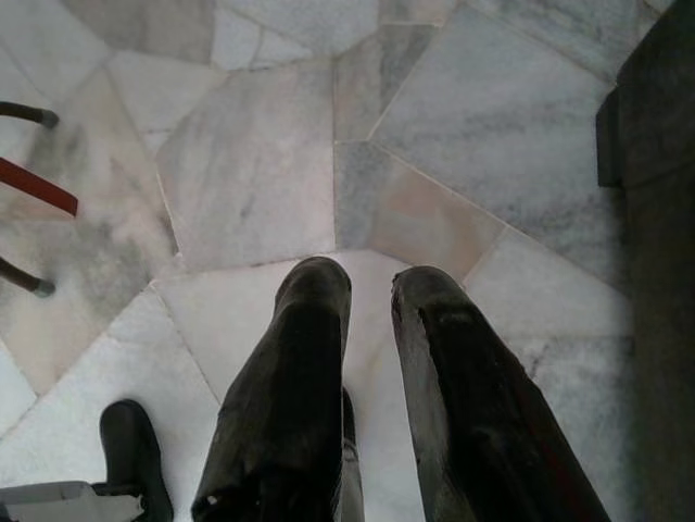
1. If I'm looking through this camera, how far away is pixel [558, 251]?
26 in
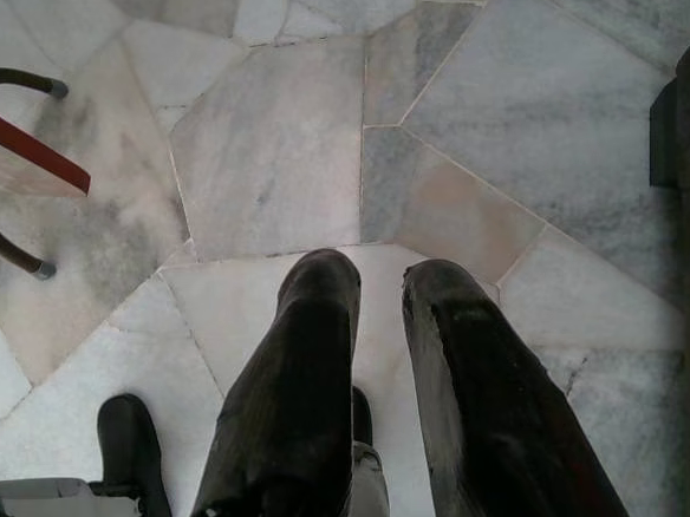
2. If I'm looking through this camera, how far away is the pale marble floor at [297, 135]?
27 in
